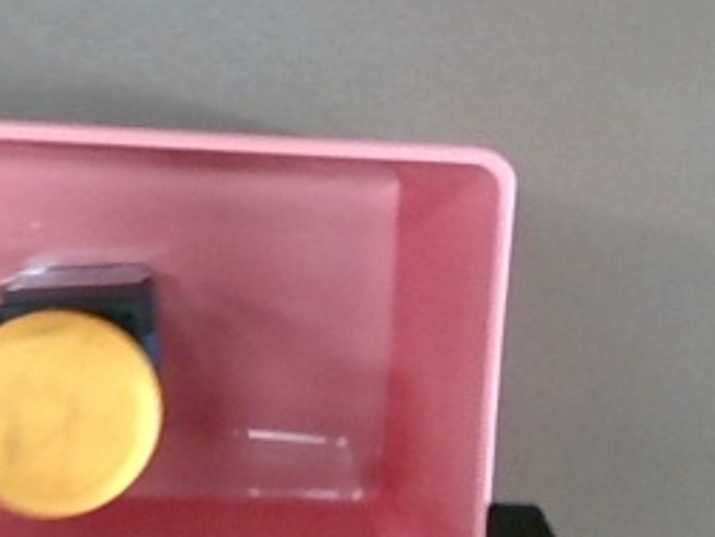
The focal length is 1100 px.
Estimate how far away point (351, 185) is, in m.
0.29
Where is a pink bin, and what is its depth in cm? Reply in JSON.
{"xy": [298, 535], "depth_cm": 27.8}
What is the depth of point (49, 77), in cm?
28.2
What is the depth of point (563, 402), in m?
0.30
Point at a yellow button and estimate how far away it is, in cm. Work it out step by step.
Position in the image: (57, 394)
Endpoints: (55, 312), (55, 515)
Apparent span = 515 - 312 = 203 px
Real span: about 3.8 cm
Depth = focal length * real span / apparent span = 1100 * 3.8 / 203 = 20.6 cm
